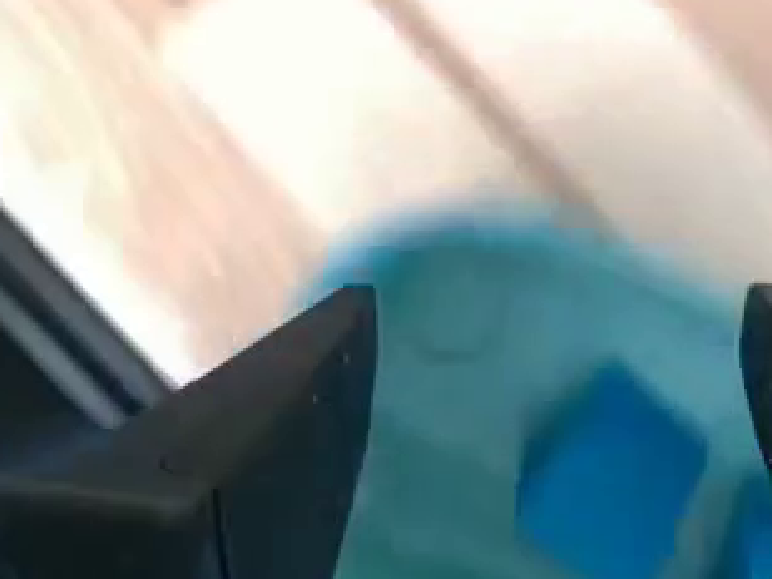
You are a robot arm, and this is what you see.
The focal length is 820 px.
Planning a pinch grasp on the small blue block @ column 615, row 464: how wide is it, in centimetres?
3.7

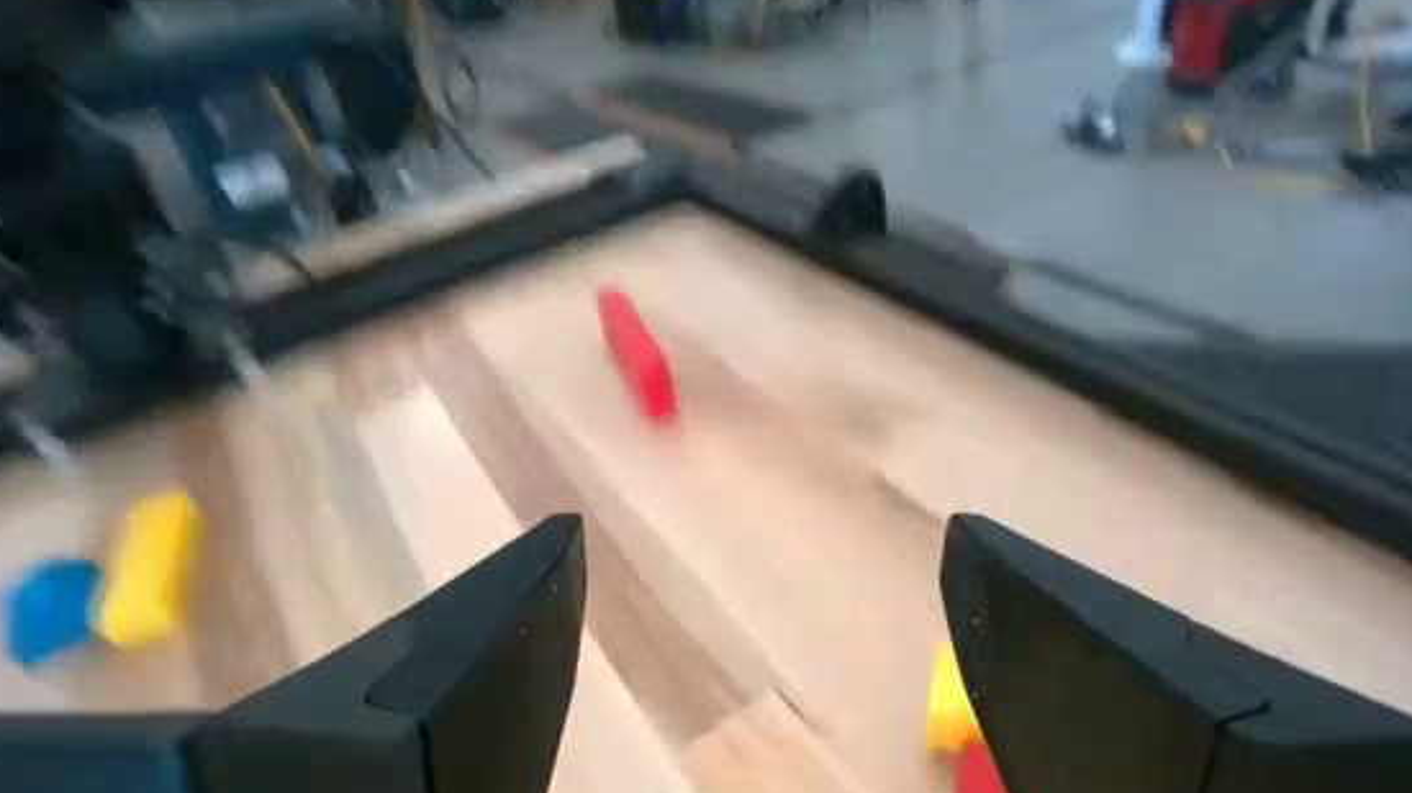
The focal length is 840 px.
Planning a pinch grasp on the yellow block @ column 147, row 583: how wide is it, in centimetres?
3.1

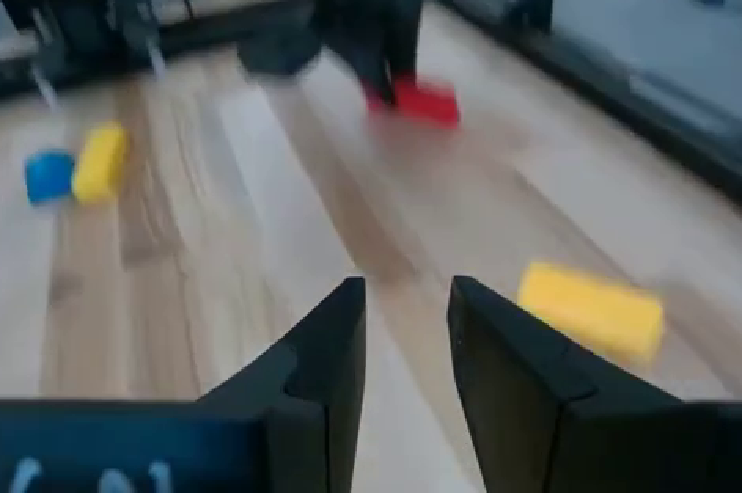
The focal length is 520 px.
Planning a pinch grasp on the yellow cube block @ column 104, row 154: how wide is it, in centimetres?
3.3

